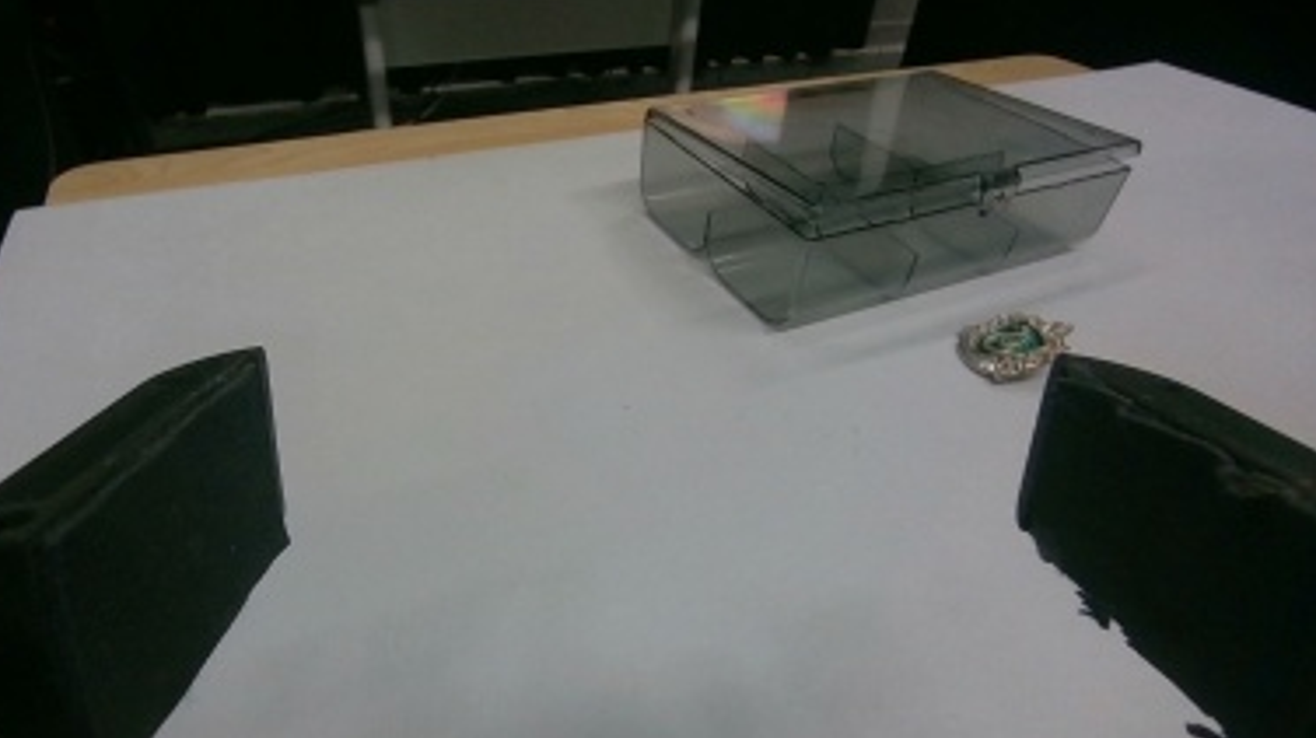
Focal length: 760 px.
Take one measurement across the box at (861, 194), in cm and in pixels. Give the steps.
True size ≈ 20.8 cm
Edge pixels: (662, 227), (1135, 151)
Apparent size = √((1135 − 662)² + (227 − 151)²) = 479 px
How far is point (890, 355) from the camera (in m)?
0.293
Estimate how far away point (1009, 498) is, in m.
0.236
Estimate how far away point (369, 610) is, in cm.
19.7
